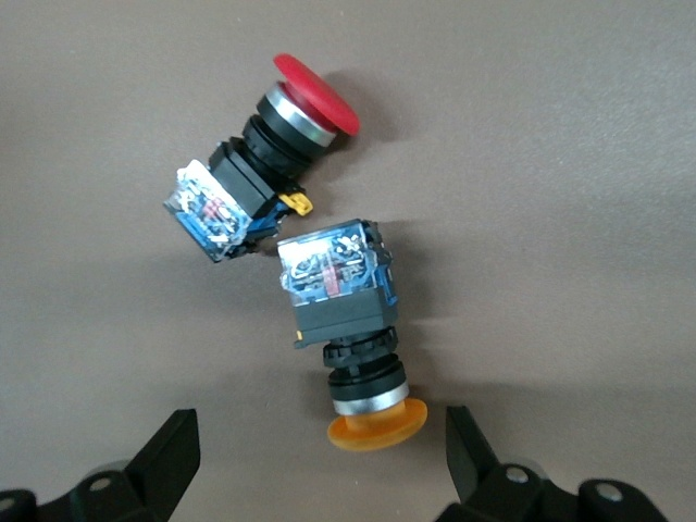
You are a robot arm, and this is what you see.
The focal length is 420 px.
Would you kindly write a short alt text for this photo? Two push-button switches, one with a red cap and one with an orange-yellow cap, lie on a plain grey-beige surface in front of black gripper fingers.
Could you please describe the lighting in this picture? The lighting is soft and somewhat dim, with gentle shadows falling beside the objects.
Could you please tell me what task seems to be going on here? Probably picking up push-button switches
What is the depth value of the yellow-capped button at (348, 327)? Somewhere near 0.147 m.
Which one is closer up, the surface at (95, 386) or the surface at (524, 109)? Pretty sure it's the surface at (524, 109).
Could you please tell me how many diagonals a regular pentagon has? A regular pentagon has five diagonals.
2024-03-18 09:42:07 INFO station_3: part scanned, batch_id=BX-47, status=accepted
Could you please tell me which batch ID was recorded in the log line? The recorded batch ID is BX-47.
